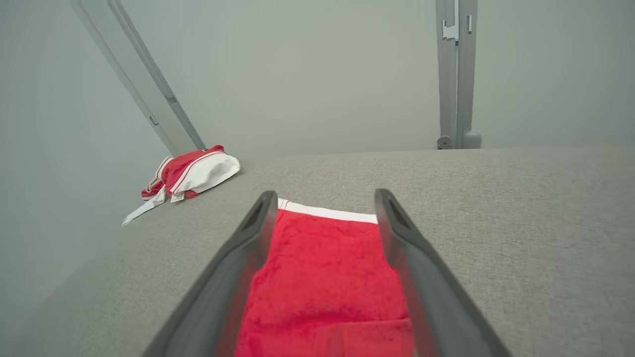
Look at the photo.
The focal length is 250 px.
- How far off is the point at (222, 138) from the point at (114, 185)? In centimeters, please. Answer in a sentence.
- Measured point to point, the point at (114, 185) and the point at (222, 138) are 36.6 centimeters apart.
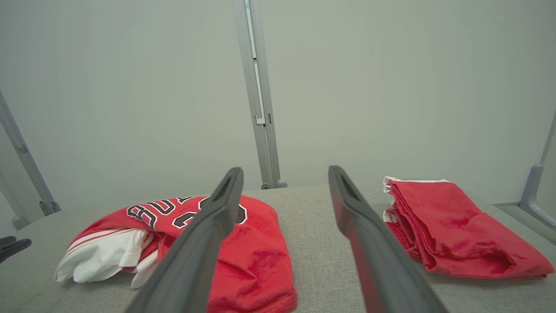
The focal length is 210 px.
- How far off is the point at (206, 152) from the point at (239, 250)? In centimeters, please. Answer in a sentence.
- Measured point to point, the point at (239, 250) and the point at (206, 152) are 50.9 centimeters apart.
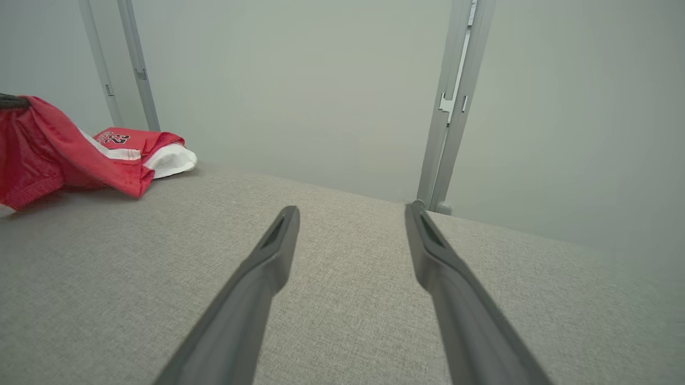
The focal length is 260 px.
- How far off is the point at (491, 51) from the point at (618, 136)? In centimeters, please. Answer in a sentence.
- Measured point to point, the point at (618, 136) and the point at (491, 51) are 26.0 centimeters apart.
